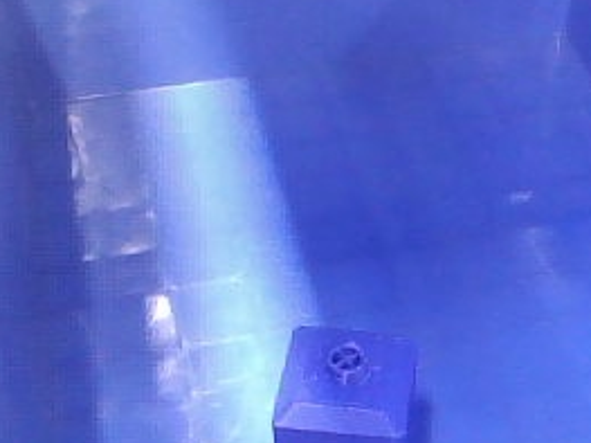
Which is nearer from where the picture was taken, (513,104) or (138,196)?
(138,196)

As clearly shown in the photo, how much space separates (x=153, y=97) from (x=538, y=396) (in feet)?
0.908

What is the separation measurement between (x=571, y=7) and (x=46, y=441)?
0.373 metres

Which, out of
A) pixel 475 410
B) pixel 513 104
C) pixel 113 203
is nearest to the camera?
pixel 475 410

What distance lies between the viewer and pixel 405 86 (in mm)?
615

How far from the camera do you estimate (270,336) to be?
0.487 meters

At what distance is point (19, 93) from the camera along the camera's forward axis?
53.7cm

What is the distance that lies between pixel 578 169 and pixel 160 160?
0.213 metres

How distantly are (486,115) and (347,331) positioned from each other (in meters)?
0.243

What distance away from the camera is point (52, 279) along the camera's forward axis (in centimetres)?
51.2

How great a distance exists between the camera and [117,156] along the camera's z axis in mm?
581

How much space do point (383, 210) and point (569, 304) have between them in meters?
0.106

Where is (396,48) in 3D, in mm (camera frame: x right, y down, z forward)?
(57, -97, 627)

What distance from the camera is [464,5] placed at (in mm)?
618

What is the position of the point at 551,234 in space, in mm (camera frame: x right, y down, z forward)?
(123, 6, 524)

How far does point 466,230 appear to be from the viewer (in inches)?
20.89

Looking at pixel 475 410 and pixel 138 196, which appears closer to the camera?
pixel 475 410

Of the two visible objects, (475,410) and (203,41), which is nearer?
(475,410)

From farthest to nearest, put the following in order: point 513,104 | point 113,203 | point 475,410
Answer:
point 513,104, point 113,203, point 475,410

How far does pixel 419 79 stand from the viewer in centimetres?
62.0

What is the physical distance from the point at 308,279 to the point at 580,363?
13.0cm

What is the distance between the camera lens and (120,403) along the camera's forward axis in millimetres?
464

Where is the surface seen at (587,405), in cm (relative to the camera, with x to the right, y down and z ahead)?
(12.1, 7.7, 44.8)
